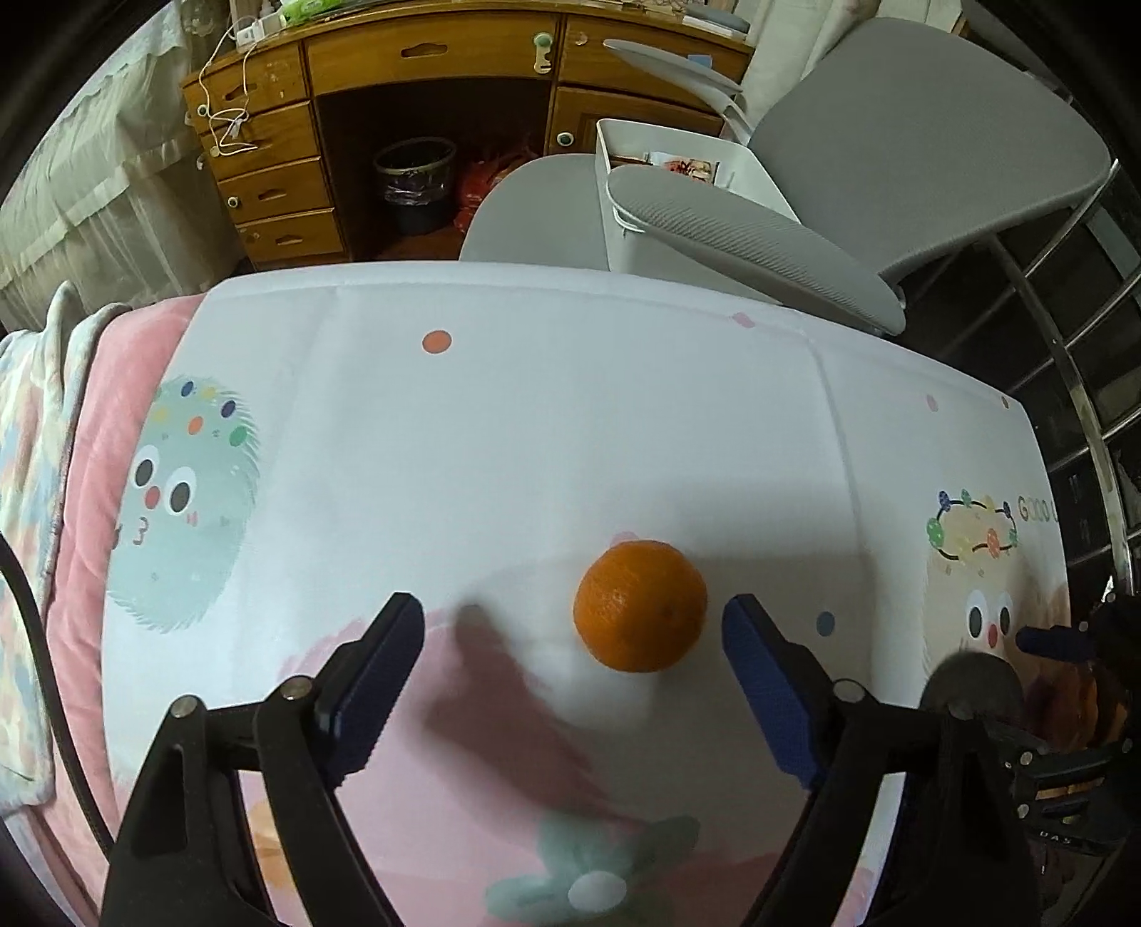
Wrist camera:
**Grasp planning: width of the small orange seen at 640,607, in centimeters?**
3.9

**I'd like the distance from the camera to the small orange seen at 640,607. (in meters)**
0.112

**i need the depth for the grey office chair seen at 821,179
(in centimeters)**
36.9

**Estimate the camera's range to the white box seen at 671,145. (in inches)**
20.1

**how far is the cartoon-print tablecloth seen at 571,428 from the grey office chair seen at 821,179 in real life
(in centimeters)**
50.6

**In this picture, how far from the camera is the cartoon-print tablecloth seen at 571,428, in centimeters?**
16.6

